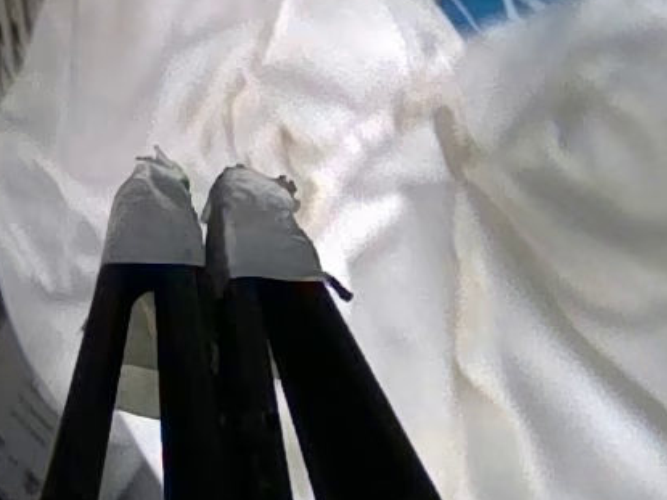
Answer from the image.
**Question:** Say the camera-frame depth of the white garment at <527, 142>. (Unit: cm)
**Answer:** 29.2 cm.

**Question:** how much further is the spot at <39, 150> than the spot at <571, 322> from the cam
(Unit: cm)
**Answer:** 11.0 cm.

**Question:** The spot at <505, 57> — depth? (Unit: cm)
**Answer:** 29.8 cm.

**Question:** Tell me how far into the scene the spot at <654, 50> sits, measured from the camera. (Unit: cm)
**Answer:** 28.0 cm.

